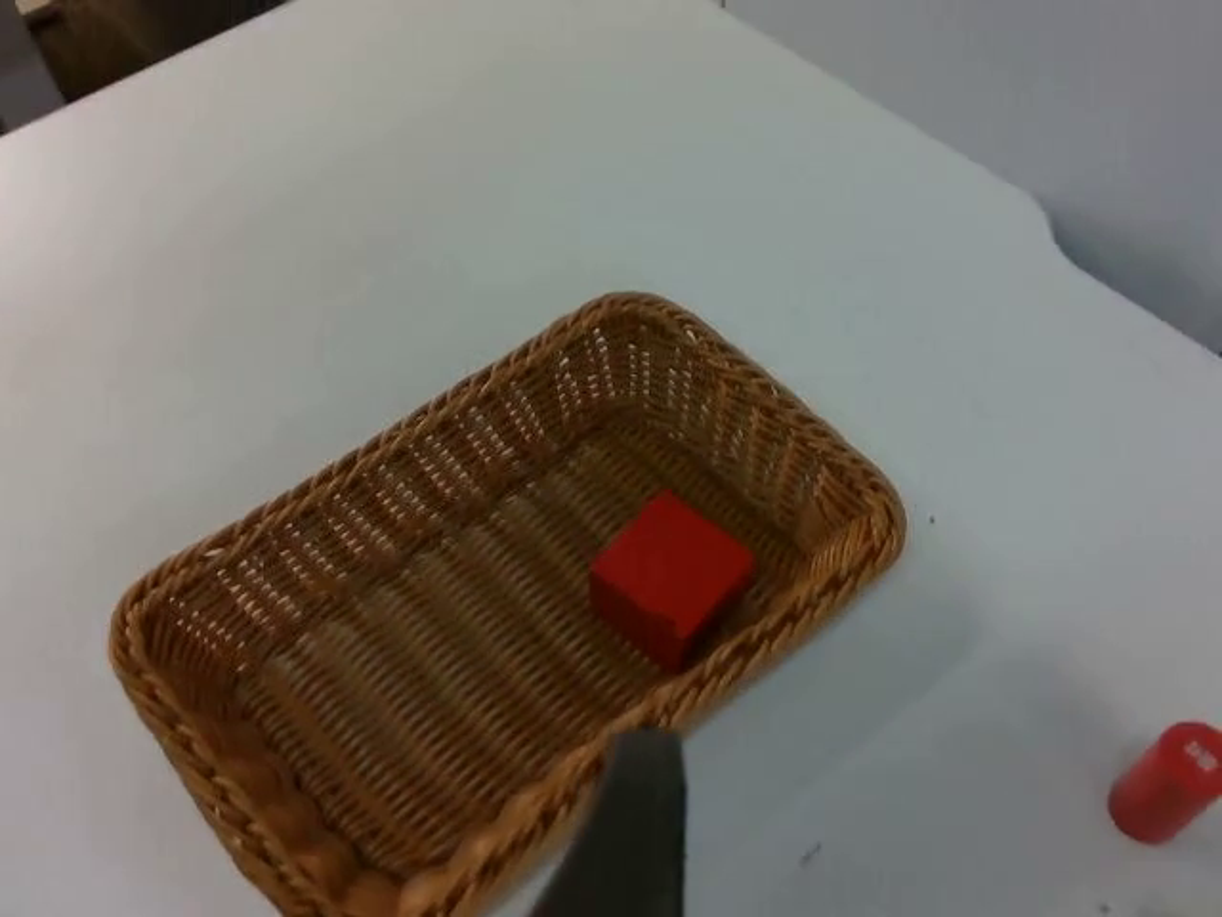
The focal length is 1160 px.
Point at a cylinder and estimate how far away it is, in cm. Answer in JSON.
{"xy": [1167, 780], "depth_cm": 43.2}
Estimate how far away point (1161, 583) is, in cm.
54.2
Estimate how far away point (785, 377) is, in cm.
61.9
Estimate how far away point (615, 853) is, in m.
0.09
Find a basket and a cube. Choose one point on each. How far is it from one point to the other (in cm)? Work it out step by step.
Basket: at (631, 304), depth ≈ 55.9 cm
Cube: at (671, 572), depth ≈ 47.4 cm
Gap in the image plane ≈ 12.4 cm
Depth gap = 55.9 − 47.4 = 8.5 cm
Straight-line distance = √(gap in the image plane² + depth gap²) = √(12.4² + 8.5²) = 15.0 cm
